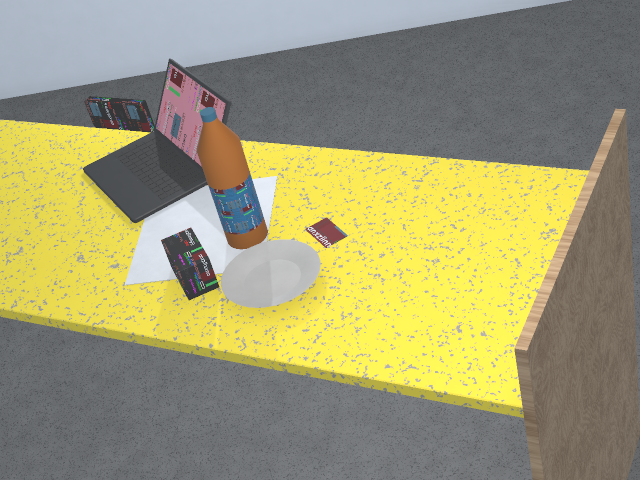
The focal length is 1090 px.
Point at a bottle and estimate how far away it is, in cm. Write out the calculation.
Pixel: (230, 183)
Edge pixels: (208, 184), (249, 170)
Apparent size = √((249 − 208)² + (184 − 170)²) = 43 px
Actual size ≈ 8.5 cm
Distance = focal length × actual size / apparent size = 1090 × 8.5 / 43 = 215.5 cm
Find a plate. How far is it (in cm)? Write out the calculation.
Pixel: (270, 273)
Edge pixels: (222, 289), (318, 257)
Apparent size = √((318 − 222)² + (289 − 257)²) = 101 px
Actual size ≈ 19.8 cm
Distance = focal length × actual size / apparent size = 1090 × 19.8 / 101 = 213.7 cm
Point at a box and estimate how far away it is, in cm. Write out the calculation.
Pixel: (190, 263)
Edge pixels: (177, 233), (203, 293)
Apparent size = √((203 − 177)² + (293 − 233)²) = 65 px
Actual size ≈ 13.8 cm
Distance = focal length × actual size / apparent size = 1090 × 13.8 / 65 = 231.4 cm
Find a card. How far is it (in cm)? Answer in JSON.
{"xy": [326, 232], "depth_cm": 223.9}
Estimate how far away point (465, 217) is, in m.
2.183
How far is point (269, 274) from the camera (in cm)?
216.5
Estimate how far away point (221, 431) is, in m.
2.983
